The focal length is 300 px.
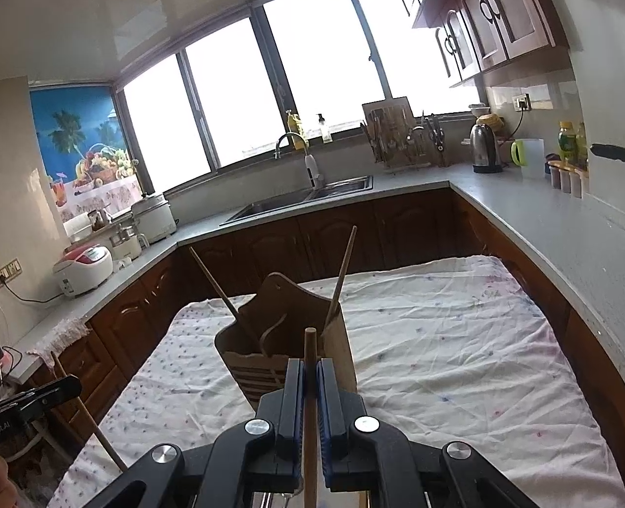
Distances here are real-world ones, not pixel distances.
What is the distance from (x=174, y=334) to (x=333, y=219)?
89.8 cm

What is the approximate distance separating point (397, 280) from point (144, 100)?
249.8cm

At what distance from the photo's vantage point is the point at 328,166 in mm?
1850

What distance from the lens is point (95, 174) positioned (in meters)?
1.739

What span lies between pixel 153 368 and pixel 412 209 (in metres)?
1.163

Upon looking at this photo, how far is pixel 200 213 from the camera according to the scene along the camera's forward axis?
7.138 feet

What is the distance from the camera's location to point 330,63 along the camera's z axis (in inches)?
68.37

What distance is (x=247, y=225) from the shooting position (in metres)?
1.452

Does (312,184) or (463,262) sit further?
(312,184)

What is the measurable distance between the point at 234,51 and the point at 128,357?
2.068 m

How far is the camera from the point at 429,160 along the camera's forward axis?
1.535 m

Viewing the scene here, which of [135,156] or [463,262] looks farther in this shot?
[135,156]

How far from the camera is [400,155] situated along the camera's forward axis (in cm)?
155.6

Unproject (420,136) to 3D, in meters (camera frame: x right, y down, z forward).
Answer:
(0.586, -0.652, 1.488)

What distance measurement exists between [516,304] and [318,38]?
79.12 inches

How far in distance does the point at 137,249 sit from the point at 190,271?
368 millimetres

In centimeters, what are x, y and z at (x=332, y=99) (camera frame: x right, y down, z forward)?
(13.3, -103.4, 182.9)

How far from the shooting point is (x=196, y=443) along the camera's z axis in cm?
34.8

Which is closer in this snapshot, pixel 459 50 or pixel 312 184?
pixel 459 50

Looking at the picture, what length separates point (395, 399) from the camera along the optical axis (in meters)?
0.348

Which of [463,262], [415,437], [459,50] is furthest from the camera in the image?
[459,50]

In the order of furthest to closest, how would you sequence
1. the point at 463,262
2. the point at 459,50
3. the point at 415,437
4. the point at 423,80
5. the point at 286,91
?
the point at 286,91 > the point at 423,80 > the point at 459,50 > the point at 463,262 > the point at 415,437

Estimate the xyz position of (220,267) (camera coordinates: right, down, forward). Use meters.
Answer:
(-0.494, 0.067, 1.581)
